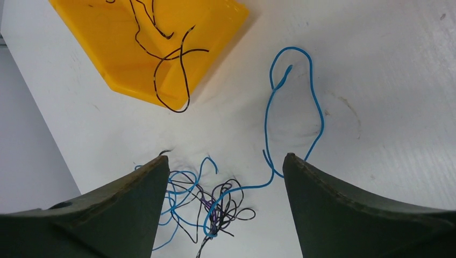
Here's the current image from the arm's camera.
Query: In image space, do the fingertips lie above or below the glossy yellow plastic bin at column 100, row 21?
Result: The fingertips appear below the glossy yellow plastic bin at column 100, row 21 in the photo.
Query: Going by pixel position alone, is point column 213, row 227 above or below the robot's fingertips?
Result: Point column 213, row 227 appears below the robot's fingertips in the picture.
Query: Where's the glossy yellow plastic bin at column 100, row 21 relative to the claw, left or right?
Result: Left for the glossy yellow plastic bin at column 100, row 21.
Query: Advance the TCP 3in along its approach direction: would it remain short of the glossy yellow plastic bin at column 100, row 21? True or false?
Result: True.
